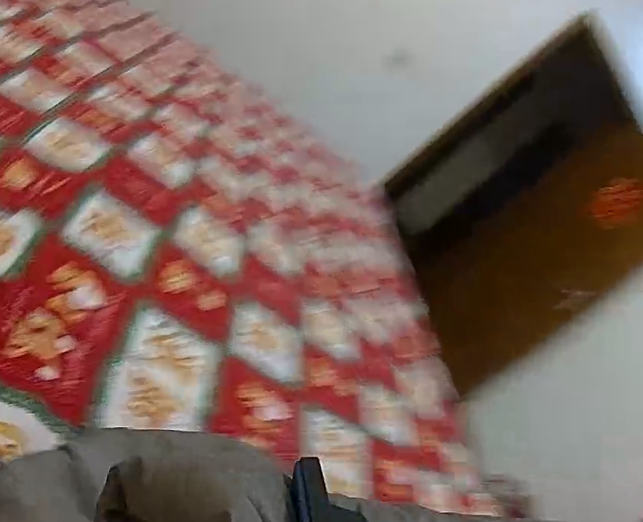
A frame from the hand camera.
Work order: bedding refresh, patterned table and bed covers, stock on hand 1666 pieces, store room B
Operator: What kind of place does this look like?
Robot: It looks like a room inside a home, with pale walls and a doorway.
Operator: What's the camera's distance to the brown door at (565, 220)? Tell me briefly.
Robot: The depth of the brown door at (565, 220) is 2271 millimeters.
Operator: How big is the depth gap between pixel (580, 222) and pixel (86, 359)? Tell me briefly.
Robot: The extra depth of pixel (580, 222) over pixel (86, 359) is 1911 millimeters.
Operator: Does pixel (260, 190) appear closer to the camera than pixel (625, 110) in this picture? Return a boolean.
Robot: True
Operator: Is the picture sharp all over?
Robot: No, it is blurry, especially toward the far side of the scene.
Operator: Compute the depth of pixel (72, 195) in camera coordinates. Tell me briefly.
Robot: From the lens, pixel (72, 195) is about 370 millimeters away.
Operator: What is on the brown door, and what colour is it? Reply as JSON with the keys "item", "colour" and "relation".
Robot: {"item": "decoration", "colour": "red", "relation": "on the brown door"}
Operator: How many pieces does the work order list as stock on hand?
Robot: 1666 pieces
